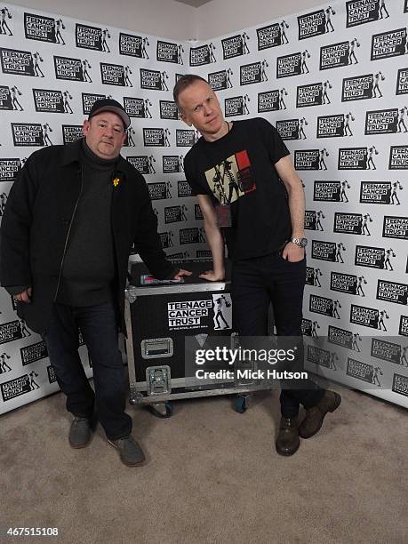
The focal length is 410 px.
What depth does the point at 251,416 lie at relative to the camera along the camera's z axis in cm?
215

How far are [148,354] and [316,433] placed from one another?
0.92m

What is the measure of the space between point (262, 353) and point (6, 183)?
5.07ft

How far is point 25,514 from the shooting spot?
157 centimetres

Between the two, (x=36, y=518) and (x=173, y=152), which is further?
(x=173, y=152)

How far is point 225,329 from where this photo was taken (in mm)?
2117

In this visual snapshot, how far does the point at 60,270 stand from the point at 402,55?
178cm

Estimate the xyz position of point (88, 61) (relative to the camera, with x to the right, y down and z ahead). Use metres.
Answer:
(-0.64, -1.16, 2.24)

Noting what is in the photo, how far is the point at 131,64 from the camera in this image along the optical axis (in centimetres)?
243

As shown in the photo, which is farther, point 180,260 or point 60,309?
point 180,260

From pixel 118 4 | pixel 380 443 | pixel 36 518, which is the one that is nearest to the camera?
pixel 36 518

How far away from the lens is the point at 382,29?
6.18ft

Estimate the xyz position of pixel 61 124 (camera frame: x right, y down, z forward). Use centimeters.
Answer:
(-76, -79, 219)

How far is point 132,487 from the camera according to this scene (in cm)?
170

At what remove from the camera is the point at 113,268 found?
1.77 metres

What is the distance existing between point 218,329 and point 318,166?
3.42 ft

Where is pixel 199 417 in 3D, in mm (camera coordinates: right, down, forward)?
(-24, 770, 2160)

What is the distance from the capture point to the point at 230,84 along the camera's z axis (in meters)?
2.56

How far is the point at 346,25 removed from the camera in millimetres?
1996

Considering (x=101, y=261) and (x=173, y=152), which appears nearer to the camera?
(x=101, y=261)

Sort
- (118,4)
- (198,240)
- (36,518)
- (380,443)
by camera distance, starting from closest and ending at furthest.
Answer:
(36,518) < (380,443) < (118,4) < (198,240)

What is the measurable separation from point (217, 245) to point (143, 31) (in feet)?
5.00

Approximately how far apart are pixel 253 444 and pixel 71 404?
0.90 metres
